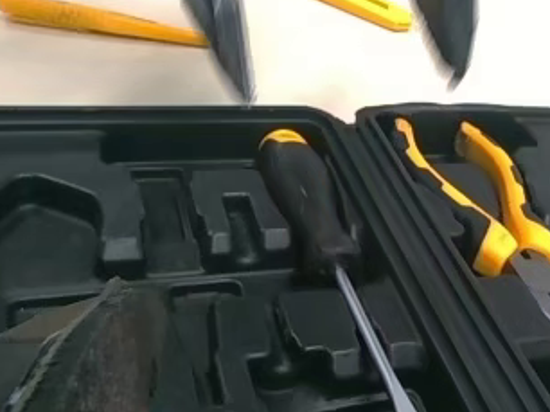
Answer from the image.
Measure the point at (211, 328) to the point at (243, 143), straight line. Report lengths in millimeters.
It's about 107 millimeters.

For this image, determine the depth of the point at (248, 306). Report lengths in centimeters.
Roughly 22 centimeters from the viewpoint.

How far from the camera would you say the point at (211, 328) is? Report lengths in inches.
It's about 9 inches away.

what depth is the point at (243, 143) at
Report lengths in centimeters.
Close to 30 centimeters.

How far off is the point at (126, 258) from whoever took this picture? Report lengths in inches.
It's 10 inches away.

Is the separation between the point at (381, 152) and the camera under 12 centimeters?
No

